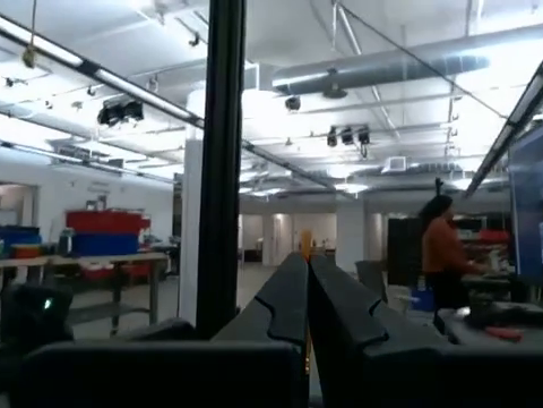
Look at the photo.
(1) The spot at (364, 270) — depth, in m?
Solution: 3.292
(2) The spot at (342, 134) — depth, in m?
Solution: 4.924
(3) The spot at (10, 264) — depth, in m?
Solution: 2.488
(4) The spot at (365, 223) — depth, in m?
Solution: 4.976
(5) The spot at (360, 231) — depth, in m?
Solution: 4.942
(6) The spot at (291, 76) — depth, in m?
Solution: 3.336
